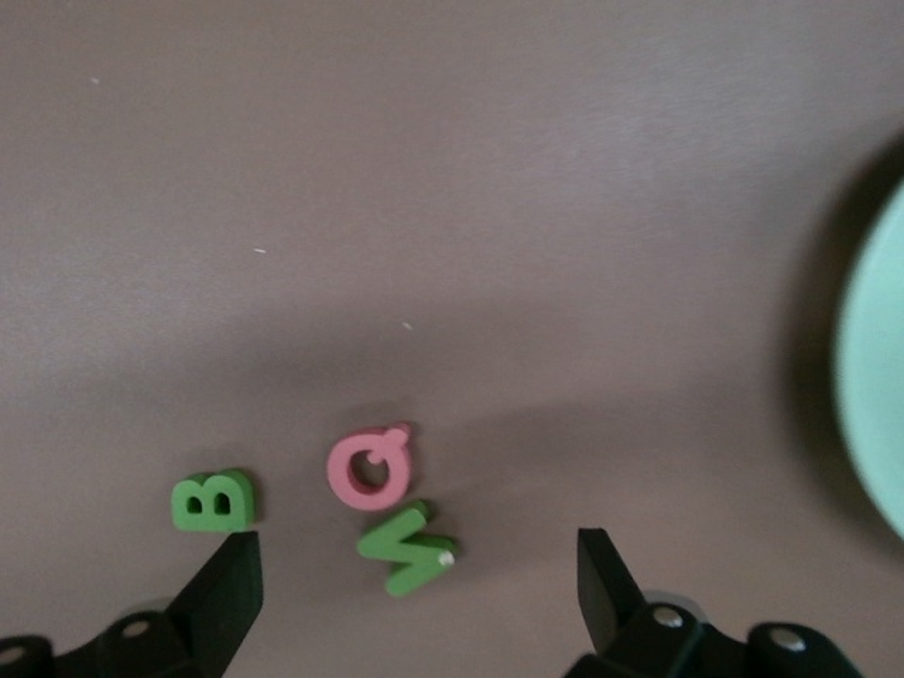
Robot, how far forward along the approach axis is the pink letter located at (384, 444) from your fingertips, in cm? Reply in plain English. -> Only counting the approach direction, the pink letter located at (384, 444) is forward of the fingertip plane by 5.2 centimetres.
To point the jaws dead-on at the green plate located at (870, 324), how much should they move horizontally and vertically in the end effector's frame, in cm? Reply in plain English. -> To point right at the green plate located at (870, 324), I need to shift 16.2 centimetres right and 6.2 centimetres up.
Tell me the sideways offset of the pink letter located at (384, 444) relative to the end effector. I need it in cm. Reply in plain English. -> Measured left/right from the fingertips, the pink letter located at (384, 444) sits 1.6 centimetres left.
Quick one: in the hand's frame, is the pink letter located at (384, 444) up or down from the tool line, and how far, in cm? Reply in plain English. -> To bring the jaws onto the pink letter located at (384, 444) vertically in the wrist view, the gripper should travel 1.4 centimetres up.
Is the green plate located at (870, 324) beyond where the jaws end up after a 5 centimetres advance along their pointing direction? Answer yes or no. -> No
